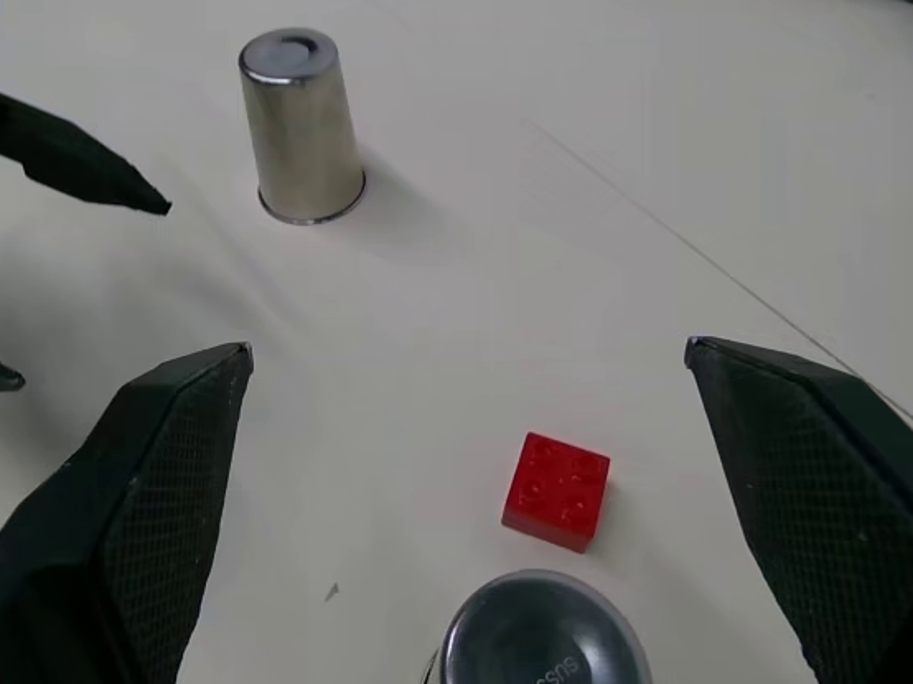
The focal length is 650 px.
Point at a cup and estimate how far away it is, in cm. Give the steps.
Location: (544, 646)
Opposite edges: (447, 634), (635, 634)
Apparent span = 635 − 447 = 188 px
True span ≈ 4.4 cm
Depth = focal length × true span / apparent span = 650 × 4.4 / 188 = 15.2 cm
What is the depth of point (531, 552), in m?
0.222
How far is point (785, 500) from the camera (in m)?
0.076
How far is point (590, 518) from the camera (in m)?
0.212
